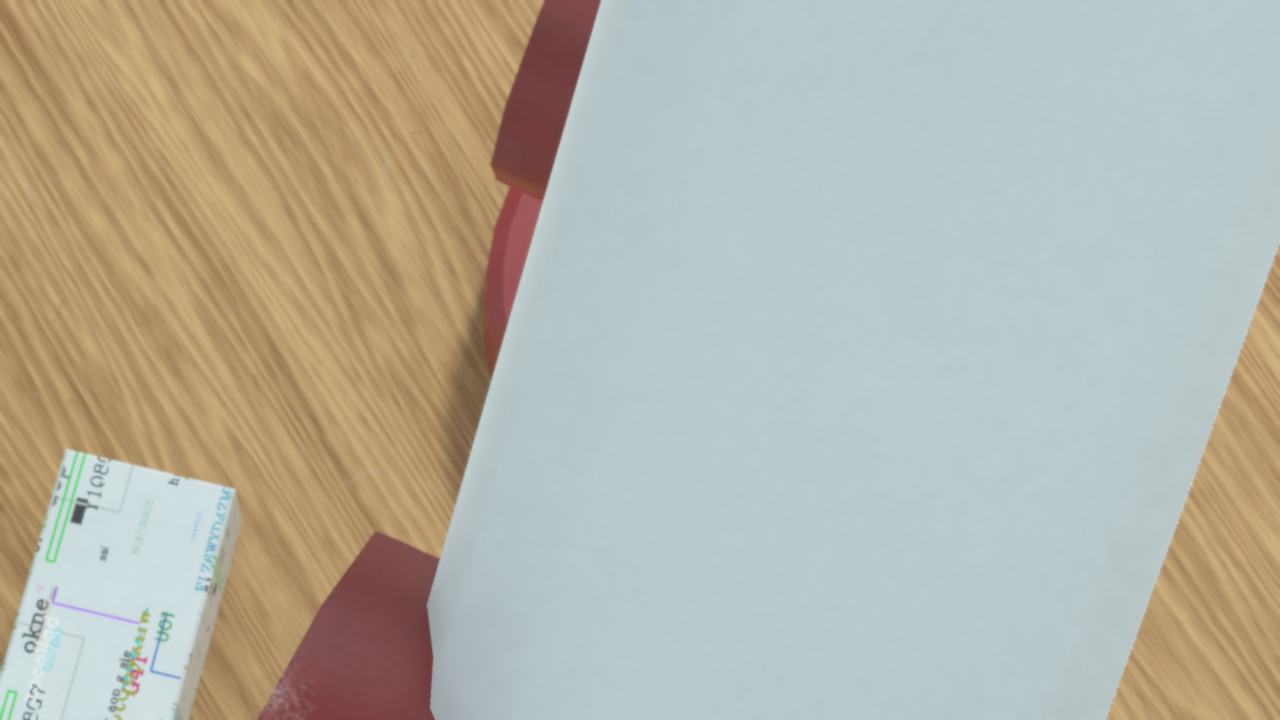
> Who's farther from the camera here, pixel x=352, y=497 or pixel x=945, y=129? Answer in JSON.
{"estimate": "pixel x=352, y=497"}
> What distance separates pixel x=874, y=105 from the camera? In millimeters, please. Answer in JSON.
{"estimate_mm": 280}
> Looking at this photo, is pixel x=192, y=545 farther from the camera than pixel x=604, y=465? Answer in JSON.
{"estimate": true}
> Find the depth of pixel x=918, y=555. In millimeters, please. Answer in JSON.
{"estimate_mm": 291}
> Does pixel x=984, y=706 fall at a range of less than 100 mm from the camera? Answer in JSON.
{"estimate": false}
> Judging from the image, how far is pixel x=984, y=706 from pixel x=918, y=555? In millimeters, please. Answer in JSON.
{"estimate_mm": 20}
